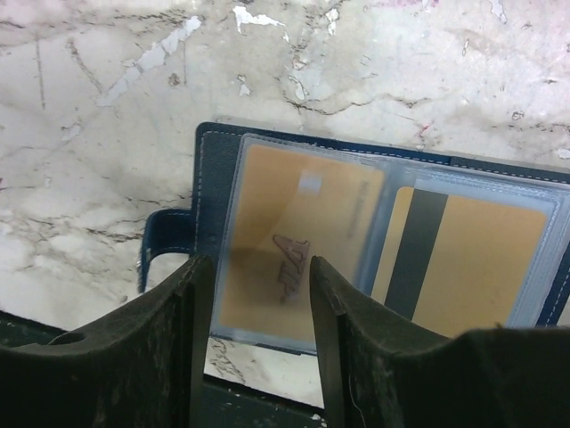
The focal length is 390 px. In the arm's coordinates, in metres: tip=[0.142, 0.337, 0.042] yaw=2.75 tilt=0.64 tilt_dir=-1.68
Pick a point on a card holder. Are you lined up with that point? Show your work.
Card holder: at (183, 231)
Spot straight below the gripper: (272, 246)
Gap right in the picture ≈ -0.043 m
Gap up in the picture ≈ 0.004 m
Picture right, in the arm's axes = (cos(yaw), sin(yaw)) = (cos(2.75), sin(2.75)) = (-0.924, 0.382)
Picture up, in the arm's axes = (-sin(yaw), cos(yaw)) = (-0.382, -0.924)
Move = gap right × picture right + gap up × picture up = -0.043 × (-0.924, 0.382) + 0.004 × (-0.382, -0.924) = (0.038, -0.020) m
Target = tip + move = (0.142, 0.337) + (0.038, -0.020) = (0.180, 0.317) m
Distance to move = √(0.038² + (-0.020)²) = 0.043 m
Lined up (within 0.02 m)? 0.043 ≥ 0.02, so no
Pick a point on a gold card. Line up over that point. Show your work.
Gold card: at (304, 207)
Spot straight below the gripper: (272, 246)
Gap right in the picture ≈ 0.014 m
Gap up in the picture ≈ 0.019 m
Picture right, in the arm's axes = (cos(yaw), sin(yaw)) = (cos(2.75), sin(2.75)) = (-0.924, 0.382)
Picture up, in the arm's axes = (-sin(yaw), cos(yaw)) = (-0.382, -0.924)
Move = gap right × picture right + gap up × picture up = 0.014 × (-0.924, 0.382) + 0.019 × (-0.382, -0.924) = (-0.020, -0.012) m
Target = tip + move = (0.142, 0.337) + (-0.020, -0.012) = (0.122, 0.325) m
Distance to move = √((-0.020)² + (-0.012)²) = 0.023 m
Already lined up (within 0.02 m)? 0.023 ≥ 0.02, so no
